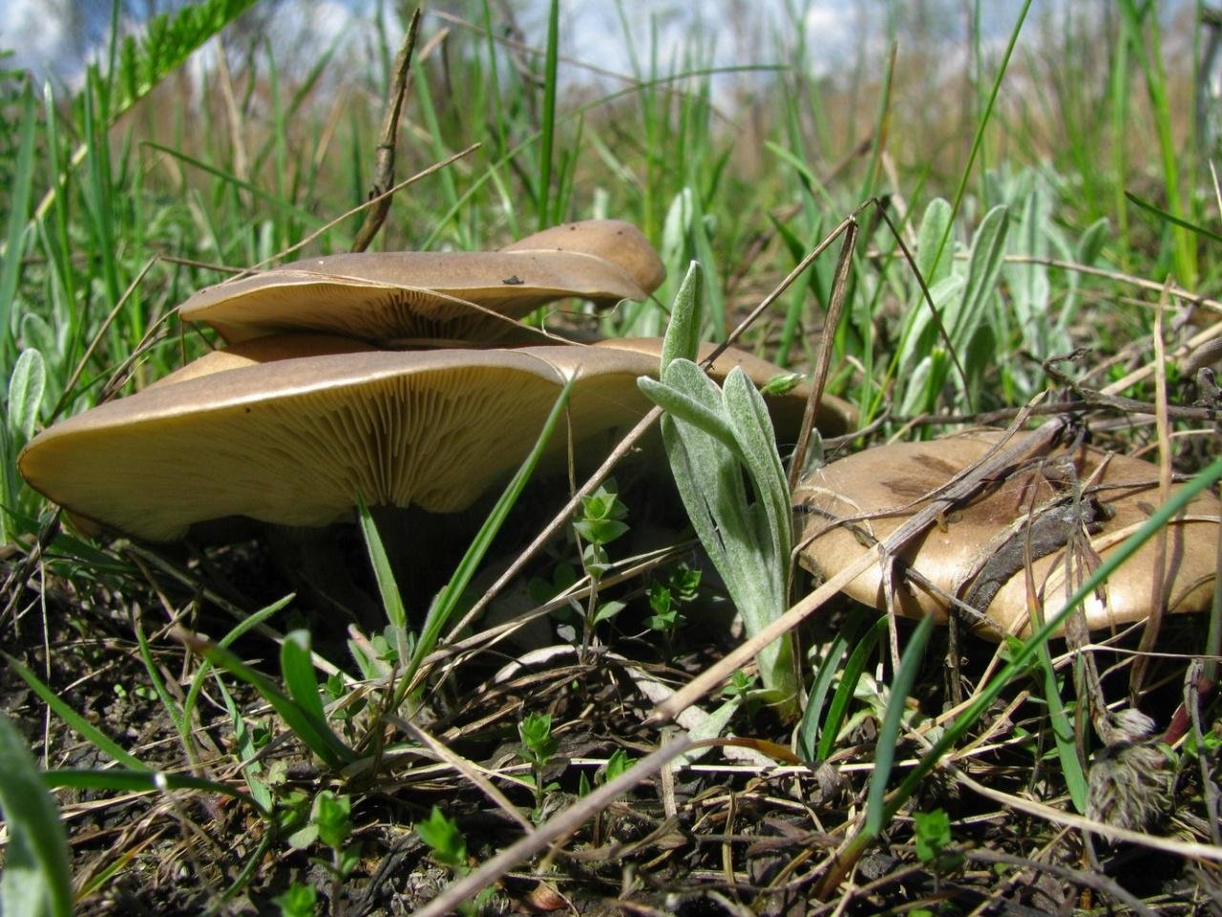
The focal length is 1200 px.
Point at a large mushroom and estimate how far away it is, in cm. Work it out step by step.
Pixel: (336, 427)
Edge pixels: (25, 470), (837, 409)
Span in pixels = sqrt((837 - 25)^2 + (470 - 409)^2) = 814 px
Actual span: about 11.3 cm
Distance = focal length * actual span / span in pixels = 1200 * 11.3 / 814 = 16.7 cm
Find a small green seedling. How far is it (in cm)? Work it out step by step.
Pixel: (594, 550)
Edge pixels: (587, 646), (603, 481)
Span in pixels = sqrt((603 - 587)^2 + (646 - 481)^2) = 166 px
Actual span: about 2.2 cm
Distance = focal length * actual span / span in pixels = 1200 * 2.2 / 166 = 15.9 cm
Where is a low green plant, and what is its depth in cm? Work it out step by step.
Pixel: (719, 485)
Edge pixels: (693, 262), (795, 713)
Span in pixels = sqrt((795 - 693)^2 + (713 - 262)^2) = 462 px
Actual span: about 6.3 cm
Distance = focal length * actual span / span in pixels = 1200 * 6.3 / 462 = 16.4 cm
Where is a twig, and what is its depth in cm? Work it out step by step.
Pixel: (1162, 497)
Edge pixels: (1137, 702), (1169, 280)
Span in pixels = sqrt((1169 - 1137)^2 + (702 - 280)^2) = 423 px
Actual span: about 5.2 cm
Distance = focal length * actual span / span in pixels = 1200 * 5.2 / 423 = 14.8 cm
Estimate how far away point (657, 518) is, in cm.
20.9
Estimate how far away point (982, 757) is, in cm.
16.2
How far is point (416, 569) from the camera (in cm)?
19.4
